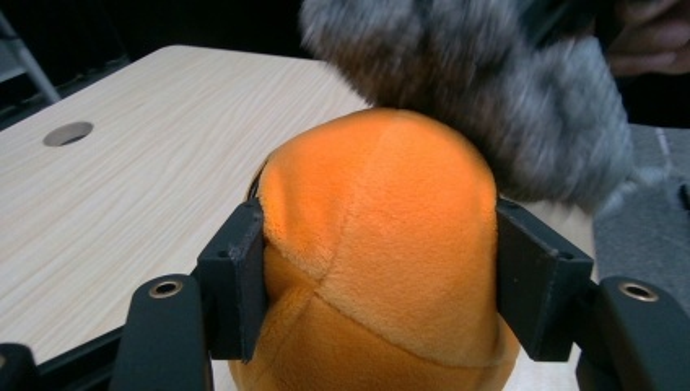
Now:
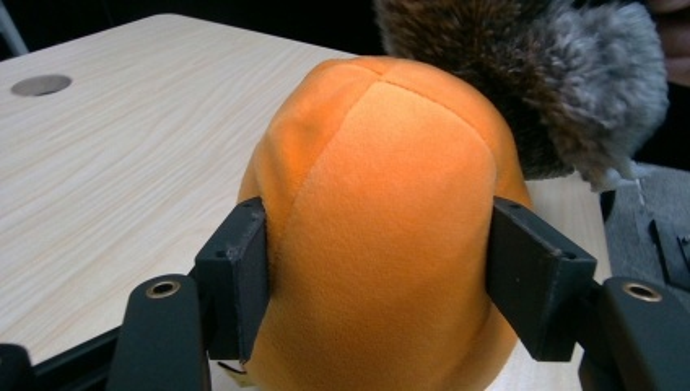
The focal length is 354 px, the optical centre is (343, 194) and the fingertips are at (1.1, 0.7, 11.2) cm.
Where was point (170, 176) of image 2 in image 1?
[185, 209]
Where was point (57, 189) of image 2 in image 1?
[92, 231]
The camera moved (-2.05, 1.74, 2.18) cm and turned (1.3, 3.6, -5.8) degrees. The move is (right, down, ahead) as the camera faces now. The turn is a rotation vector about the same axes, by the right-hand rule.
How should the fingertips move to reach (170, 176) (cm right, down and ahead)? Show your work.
In image 1: (185, 209)
Lens distortion: small
With the camera's turn undone = (185, 209) rotated by (-1.3, -3.6, 5.8) degrees = (156, 200)
Parallax in y = 200 - 176 = 24 px
Pixels from centre = 200 - 194 = 6 px
Depth = (focal length * move down - pixels from centre * move ahead) / parallax = (354 * 1.74 - 6 * 2.18) / 24 = (615.96 - 13.08) / 24 = 602.88 / 24 = 25.1 cm
Right of the camera = (x - centre x) * depth / focal length = (170 - 343) * 25.1 / 354 = -12.3 cm
Down from the camera = (y - centre y) * depth / focal length = (176 - 194) * 25.1 / 354 = -1.3 cm
From the fingertips = (right, down, depth) - fingertips = (-12.3, -1.3, 25.1) - (1.1, 0.7, 11.2) = (-13.4, -2.0, 13.9) cm
Between the fingers? no
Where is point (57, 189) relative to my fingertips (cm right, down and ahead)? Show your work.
In image 1: (92, 231)
Lens distortion: small
With the camera's turn undone = (92, 231) rotated by (-1.3, -3.6, 5.8) degrees = (53, 213)
Parallax in y = 213 - 189 = 24 px
Pixels from centre = 213 - 194 = 19 px
Depth = (focal length * move down - pixels from centre * move ahead) / parallax = (354 * 1.74 - 19 * 2.18) / 24 = (615.96 - 41.42) / 24 = 574.54 / 24 = 23.9 cm
Right of the camera ≈ -19.5 cm
Down from the camera ≈ -0.4 cm
From the fingertips = (right, down, depth) - fingertips = (-19.5, -0.4, 23.9) - (1.1, 0.7, 11.2) = (-20.6, -1.1, 12.7) cm
Between the fingers? no
